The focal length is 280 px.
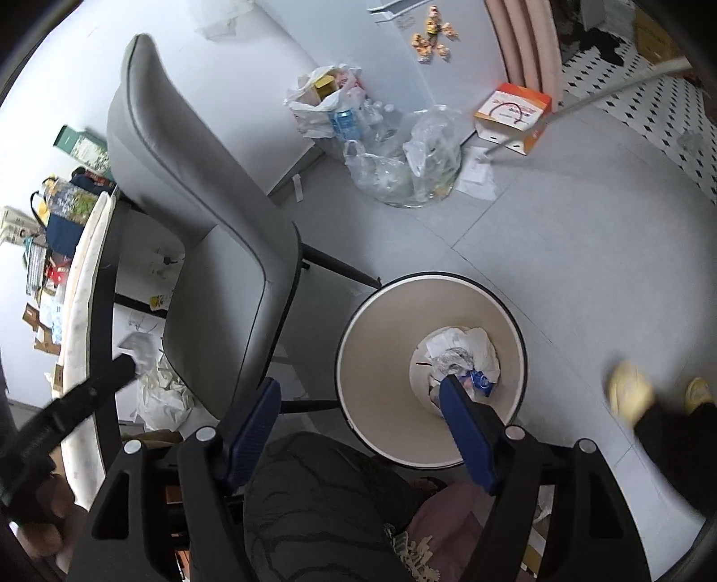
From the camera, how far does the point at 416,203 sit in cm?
83.2

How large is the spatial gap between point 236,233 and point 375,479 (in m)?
0.39

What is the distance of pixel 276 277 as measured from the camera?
458mm

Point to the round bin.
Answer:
(511,314)

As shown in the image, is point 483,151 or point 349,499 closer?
point 349,499

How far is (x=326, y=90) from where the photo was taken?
0.75m

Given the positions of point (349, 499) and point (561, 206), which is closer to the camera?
point (349, 499)

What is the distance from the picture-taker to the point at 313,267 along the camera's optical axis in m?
0.99

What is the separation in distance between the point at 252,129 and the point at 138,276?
0.82m

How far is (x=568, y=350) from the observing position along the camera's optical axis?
1.750 ft

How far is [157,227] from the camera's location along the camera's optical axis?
917mm

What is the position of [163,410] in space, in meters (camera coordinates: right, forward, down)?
(-0.957, 1.033, 0.509)

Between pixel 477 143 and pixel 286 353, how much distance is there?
1.03m

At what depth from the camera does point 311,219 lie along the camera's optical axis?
106.5 centimetres

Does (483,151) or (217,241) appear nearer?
(217,241)

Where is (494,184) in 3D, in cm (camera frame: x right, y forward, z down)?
(42.5, 73.1, -38.4)

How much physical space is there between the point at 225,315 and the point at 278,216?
8.37 inches

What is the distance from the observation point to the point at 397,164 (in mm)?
709
